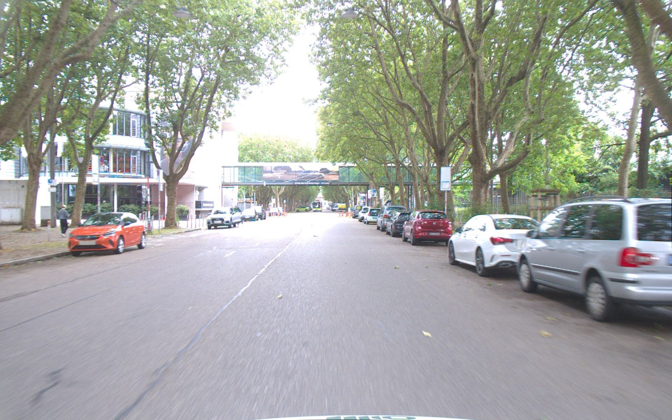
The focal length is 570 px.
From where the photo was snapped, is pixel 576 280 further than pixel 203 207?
No

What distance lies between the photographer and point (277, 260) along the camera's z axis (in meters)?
16.6

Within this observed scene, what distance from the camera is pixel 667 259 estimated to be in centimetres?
744

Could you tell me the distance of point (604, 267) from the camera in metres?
8.00

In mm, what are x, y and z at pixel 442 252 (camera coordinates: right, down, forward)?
(3636, 1596, 20425)

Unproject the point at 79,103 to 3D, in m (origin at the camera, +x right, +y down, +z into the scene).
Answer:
(-20.74, -7.76, 44.73)

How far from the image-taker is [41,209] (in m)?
42.7

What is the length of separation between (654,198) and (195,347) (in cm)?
743

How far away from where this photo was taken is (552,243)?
33.5 feet

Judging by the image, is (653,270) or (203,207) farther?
(203,207)

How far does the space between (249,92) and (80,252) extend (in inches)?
1121

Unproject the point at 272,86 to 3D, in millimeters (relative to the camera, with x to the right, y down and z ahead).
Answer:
(-5322, -8744, 43359)

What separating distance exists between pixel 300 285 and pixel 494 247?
472 cm

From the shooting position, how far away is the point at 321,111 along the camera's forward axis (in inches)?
2018

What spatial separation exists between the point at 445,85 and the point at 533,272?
25955 mm

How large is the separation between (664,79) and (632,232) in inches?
269

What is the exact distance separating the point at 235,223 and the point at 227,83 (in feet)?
34.3

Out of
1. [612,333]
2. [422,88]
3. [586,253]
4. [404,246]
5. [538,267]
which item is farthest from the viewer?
[422,88]

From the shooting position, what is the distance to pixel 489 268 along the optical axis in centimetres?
1323

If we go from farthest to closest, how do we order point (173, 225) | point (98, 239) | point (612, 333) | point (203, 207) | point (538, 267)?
point (203, 207) > point (173, 225) > point (98, 239) > point (538, 267) > point (612, 333)

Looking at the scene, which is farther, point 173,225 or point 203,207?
point 203,207

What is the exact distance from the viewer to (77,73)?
109 feet

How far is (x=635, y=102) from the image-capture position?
2775 cm
